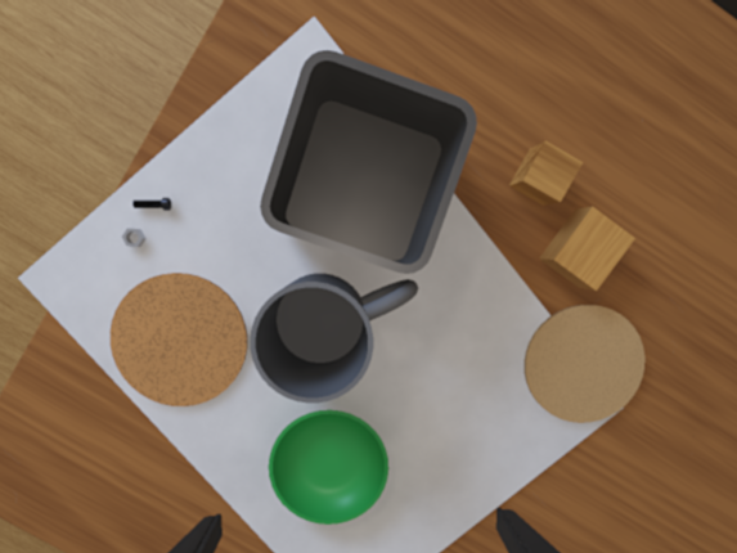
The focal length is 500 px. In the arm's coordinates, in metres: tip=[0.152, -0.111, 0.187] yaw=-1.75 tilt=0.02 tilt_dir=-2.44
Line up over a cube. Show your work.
Cube: pixel (545, 174)
Where the gripper would land: (350, 337)
Offset right in the picture ≈ 0.133 m
Offset up in the picture ≈ 0.114 m
Picture right, in the arm's axes = (cos(yaw), sin(yaw)) = (cos(-1.75), sin(-1.75)) = (-0.178, -0.984)
Picture up, in the arm's axes = (-sin(yaw), cos(yaw)) = (0.984, -0.178)
Move = offset right × picture right + offset up × picture up = 0.133 × (-0.178, -0.984) + 0.114 × (0.984, -0.178) = (0.089, -0.151) m
New position = tip + move = (0.152, -0.111) + (0.089, -0.151) = (0.241, -0.262) m
Distance to move = √(0.089² + (-0.151)²) = 0.175 m
Already lined up (within 0.02 m)? 0.175 ≥ 0.02, so no
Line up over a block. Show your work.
Block: pixel (587, 248)
Where the gripper would land: (350, 337)
Offset right in the picture ≈ 0.164 m
Offset up in the picture ≈ 0.063 m
Picture right, in the arm's axes = (cos(yaw), sin(yaw)) = (cos(-1.75), sin(-1.75)) = (-0.178, -0.984)
Picture up, in the arm's axes = (-sin(yaw), cos(yaw)) = (0.984, -0.178)
Move = offset right × picture right + offset up × picture up = 0.164 × (-0.178, -0.984) + 0.063 × (0.984, -0.178) = (0.033, -0.173) m
New position = tip + move = (0.152, -0.111) + (0.033, -0.173) = (0.185, -0.284) m
Distance to move = √(0.033² + (-0.173)²) = 0.176 m
Already lined up (within 0.02 m)? 0.176 ≥ 0.02, so no
